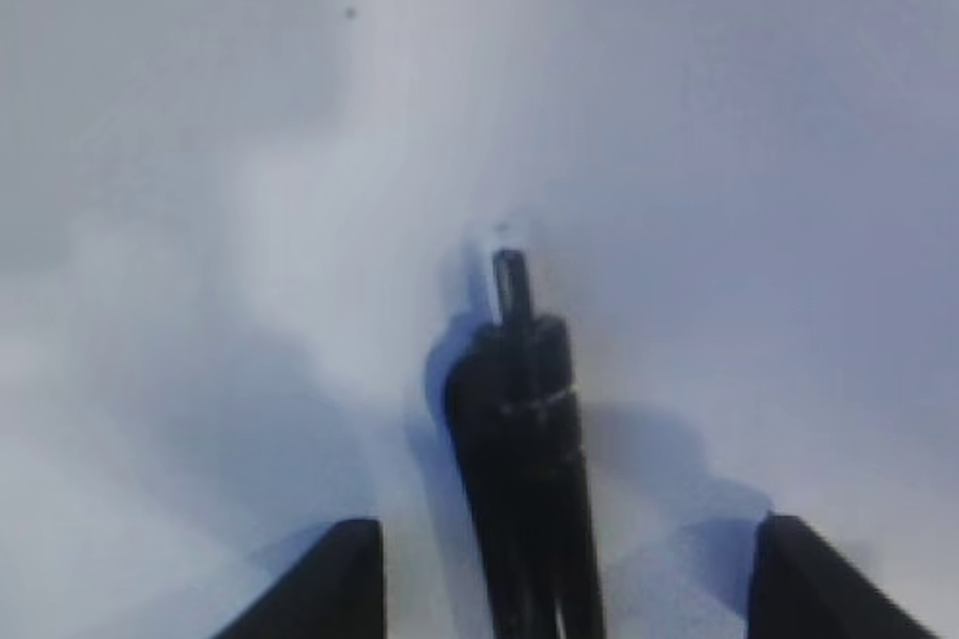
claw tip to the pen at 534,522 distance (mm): 13
